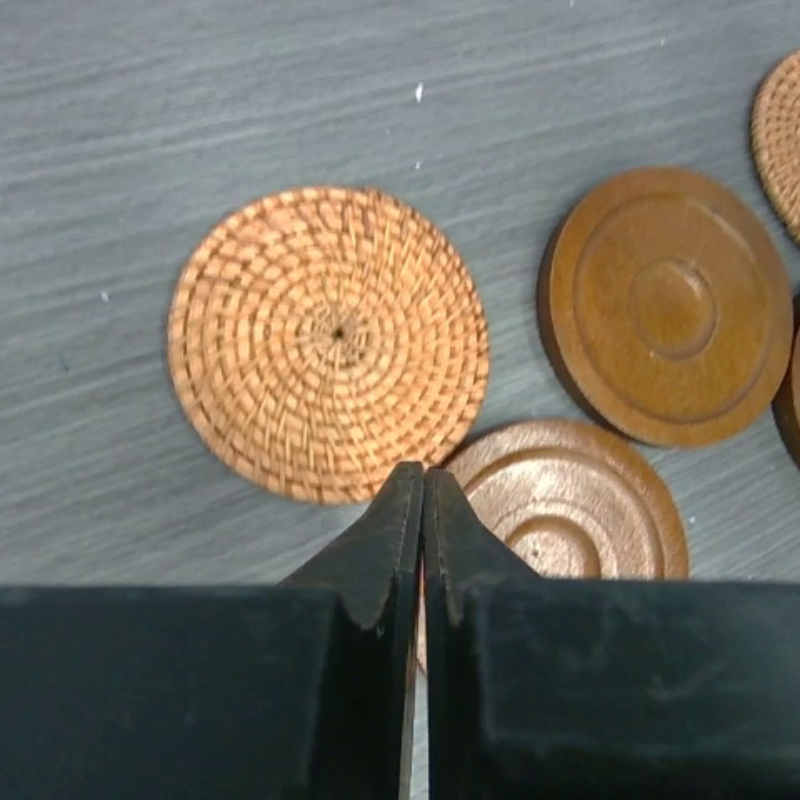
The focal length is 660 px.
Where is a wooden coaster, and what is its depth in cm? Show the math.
Position in the image: (664, 279)
Edges: (665, 169), (665, 444)
Apparent size = 444 - 169 = 275 px
True size: about 10.6 cm
Distance = focal length * true size / apparent size = 660 * 10.6 / 275 = 25.4 cm
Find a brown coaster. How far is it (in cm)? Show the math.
Position in the image: (330, 329)
Edges: (189, 414), (465, 270)
Apparent size = sqrt((465 - 189)^2 + (414 - 270)^2) = 311 px
True size: about 10.5 cm
Distance = focal length * true size / apparent size = 660 * 10.5 / 311 = 22.3 cm
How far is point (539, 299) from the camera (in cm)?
24.1
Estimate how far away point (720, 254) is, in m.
0.259
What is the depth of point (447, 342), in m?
0.227
